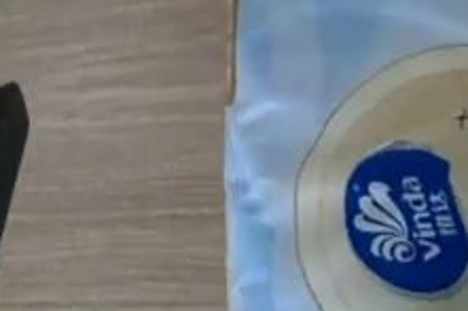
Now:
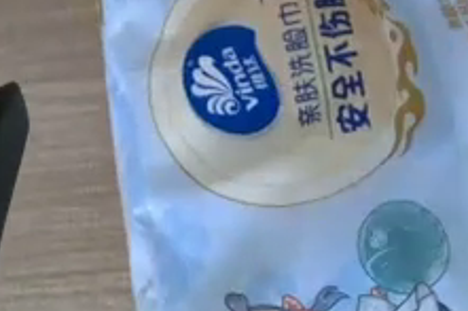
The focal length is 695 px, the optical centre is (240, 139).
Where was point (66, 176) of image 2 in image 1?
[143, 195]
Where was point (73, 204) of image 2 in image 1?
[150, 227]
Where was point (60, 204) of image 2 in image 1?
[136, 226]
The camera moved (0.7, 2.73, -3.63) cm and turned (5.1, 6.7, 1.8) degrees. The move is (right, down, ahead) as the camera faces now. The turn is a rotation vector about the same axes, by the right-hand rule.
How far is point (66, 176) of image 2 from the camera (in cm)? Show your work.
Same point in image 1: (143, 195)
Lens distortion: small
With the camera's turn undone = (143, 195) rotated by (-5.1, -6.7, -1.8) degrees = (60, 264)
Parallax in y = 264 - 176 = 88 px
Pixels from centre = 264 - 139 = 125 px
Depth = (focal length × move down - pixels from centre × move ahead) / parallax = (695 × 2.73 - 125 × (-3.63)) / 88 = (1897.35 - (-453.75)) / 88 = 2351.1 / 88 = 26.7 cm
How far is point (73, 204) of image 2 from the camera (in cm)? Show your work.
Same point in image 1: (150, 227)
Lens distortion: small
With the camera's turn undone = (150, 227) rotated by (-5.1, -6.7, -1.8) degrees = (67, 298)
Parallax in y = 298 - 204 = 94 px
Pixels from centre = 298 - 139 = 159 px
Depth = (focal length × move down - pixels from centre × move ahead) / parallax = (695 × 2.73 - 159 × (-3.63)) / 94 = (1897.35 - (-577.17)) / 94 = 2474.52 / 94 = 26.3 cm
